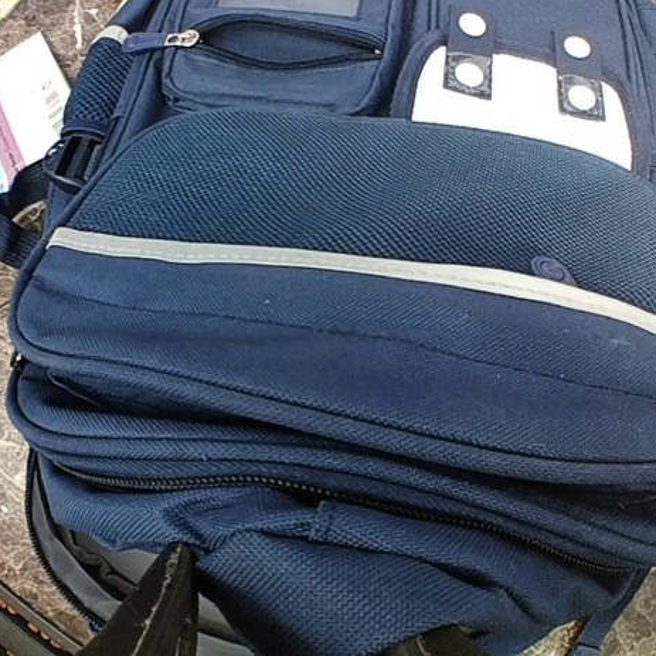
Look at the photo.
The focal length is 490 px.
Operator: Looking at this wrist camera image, in which direction, left or right, would the bag seen at column 373, row 305 have to be shifted to sit in line with the gripper?
Robot: left
Operator: In this photo, would you say the zipper slider seen at column 138, row 43 is down or up from the bag seen at column 373, row 305?
Robot: up
Operator: Can you tell if your hand is to the right of the zipper slider seen at column 138, row 43? Reply YES or NO.
Robot: YES
Operator: Would carrying the bag seen at column 373, row 305 to the zipper slider seen at column 138, row 43 move it farther from the camera or closer to the camera?
Robot: farther
